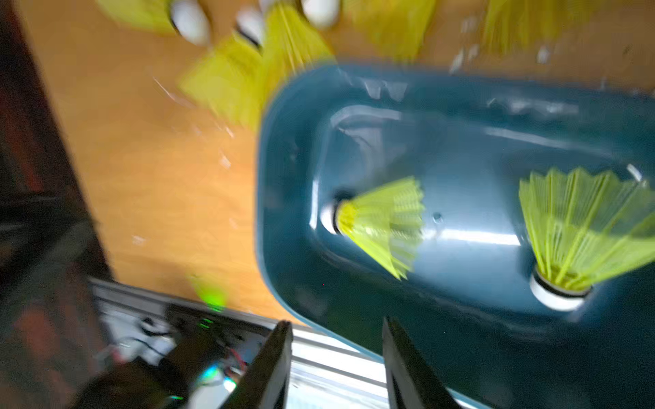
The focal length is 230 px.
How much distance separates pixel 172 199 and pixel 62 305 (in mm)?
359

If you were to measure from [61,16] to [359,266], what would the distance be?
0.466m

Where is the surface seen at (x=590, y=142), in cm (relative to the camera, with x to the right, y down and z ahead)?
(15.3, -3.3, 13.3)

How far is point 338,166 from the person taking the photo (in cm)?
19.6

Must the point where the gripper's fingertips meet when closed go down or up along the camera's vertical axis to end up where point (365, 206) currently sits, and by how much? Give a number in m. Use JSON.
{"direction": "up", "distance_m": 0.048}

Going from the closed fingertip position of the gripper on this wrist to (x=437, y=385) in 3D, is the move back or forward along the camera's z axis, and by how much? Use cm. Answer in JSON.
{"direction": "back", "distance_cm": 3.0}

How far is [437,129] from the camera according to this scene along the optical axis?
0.162 meters

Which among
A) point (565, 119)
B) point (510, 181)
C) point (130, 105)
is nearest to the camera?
point (565, 119)

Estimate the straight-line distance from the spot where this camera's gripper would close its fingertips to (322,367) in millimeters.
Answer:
214

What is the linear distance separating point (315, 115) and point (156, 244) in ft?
1.037

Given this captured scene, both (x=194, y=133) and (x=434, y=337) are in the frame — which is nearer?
(x=434, y=337)

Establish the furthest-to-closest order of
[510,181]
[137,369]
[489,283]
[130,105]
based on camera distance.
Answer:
[130,105], [137,369], [489,283], [510,181]

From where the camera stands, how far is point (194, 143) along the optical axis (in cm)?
25.8

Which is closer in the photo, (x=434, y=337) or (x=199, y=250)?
(x=434, y=337)

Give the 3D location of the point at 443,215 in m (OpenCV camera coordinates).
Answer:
(0.088, 0.008, 0.176)

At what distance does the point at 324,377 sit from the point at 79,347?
0.517 metres

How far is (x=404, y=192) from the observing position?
0.178 meters

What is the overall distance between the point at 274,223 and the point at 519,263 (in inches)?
7.08

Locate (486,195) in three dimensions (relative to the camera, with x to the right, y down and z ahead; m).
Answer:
(0.112, -0.005, 0.162)

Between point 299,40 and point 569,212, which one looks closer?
point 569,212

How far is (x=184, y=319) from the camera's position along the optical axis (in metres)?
0.338

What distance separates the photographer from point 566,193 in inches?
5.64

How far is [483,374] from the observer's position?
0.500 feet

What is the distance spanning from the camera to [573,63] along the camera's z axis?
5.16 inches

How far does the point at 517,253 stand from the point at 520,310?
0.147 feet

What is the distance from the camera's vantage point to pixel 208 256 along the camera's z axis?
0.299 meters

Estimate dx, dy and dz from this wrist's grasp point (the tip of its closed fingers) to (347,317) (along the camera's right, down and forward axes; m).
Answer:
(0.015, 0.034, 0.087)
